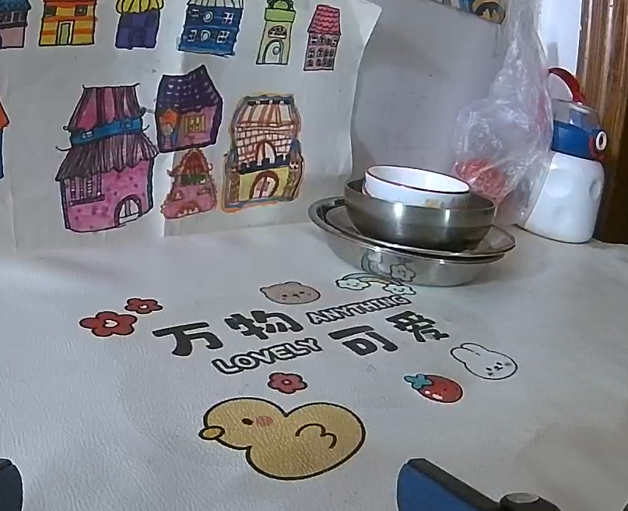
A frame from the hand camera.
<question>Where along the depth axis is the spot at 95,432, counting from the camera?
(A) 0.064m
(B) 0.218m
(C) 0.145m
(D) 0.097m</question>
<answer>(B)</answer>
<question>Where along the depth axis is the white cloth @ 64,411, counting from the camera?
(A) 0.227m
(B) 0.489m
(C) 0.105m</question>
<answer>(A)</answer>
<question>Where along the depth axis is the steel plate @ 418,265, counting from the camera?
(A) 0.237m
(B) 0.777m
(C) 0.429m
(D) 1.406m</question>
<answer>(C)</answer>
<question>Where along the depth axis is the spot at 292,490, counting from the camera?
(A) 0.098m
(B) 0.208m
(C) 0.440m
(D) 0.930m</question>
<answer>(B)</answer>
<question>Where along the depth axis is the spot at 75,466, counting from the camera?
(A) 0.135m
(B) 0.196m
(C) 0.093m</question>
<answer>(B)</answer>
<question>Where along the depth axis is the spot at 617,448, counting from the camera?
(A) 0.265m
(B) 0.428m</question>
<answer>(A)</answer>
